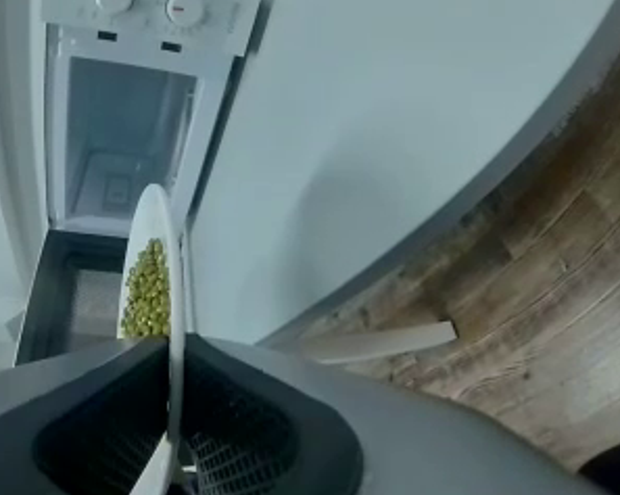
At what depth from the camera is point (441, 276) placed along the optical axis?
3.225ft

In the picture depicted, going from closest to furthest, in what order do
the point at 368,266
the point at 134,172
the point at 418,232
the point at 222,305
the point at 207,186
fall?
the point at 418,232, the point at 368,266, the point at 222,305, the point at 207,186, the point at 134,172

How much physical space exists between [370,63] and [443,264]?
87.5 centimetres

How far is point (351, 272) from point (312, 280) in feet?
0.141

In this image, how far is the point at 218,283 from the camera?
409mm

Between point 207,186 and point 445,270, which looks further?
point 445,270

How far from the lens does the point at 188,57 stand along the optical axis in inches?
12.68

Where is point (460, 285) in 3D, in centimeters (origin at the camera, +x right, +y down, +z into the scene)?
(41.6, 10.9, 93.3)

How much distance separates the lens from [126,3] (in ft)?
0.702

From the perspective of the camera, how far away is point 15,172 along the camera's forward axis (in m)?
1.021

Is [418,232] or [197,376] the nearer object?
[197,376]

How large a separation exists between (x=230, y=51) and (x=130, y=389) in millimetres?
357

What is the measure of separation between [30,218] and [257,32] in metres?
1.724

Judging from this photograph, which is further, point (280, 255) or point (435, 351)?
point (435, 351)

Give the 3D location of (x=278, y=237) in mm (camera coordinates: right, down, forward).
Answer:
(-27, -9, 287)

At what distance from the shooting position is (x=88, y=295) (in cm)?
39.7

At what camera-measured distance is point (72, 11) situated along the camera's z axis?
19.8 cm

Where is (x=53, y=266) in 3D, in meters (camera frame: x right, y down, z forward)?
(-0.371, 0.046, 0.371)

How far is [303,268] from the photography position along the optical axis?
251mm

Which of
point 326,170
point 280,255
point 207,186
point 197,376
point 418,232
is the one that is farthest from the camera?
point 207,186

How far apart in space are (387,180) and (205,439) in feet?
0.503

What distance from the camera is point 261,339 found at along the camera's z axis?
0.975 ft

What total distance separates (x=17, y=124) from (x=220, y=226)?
124.0 centimetres
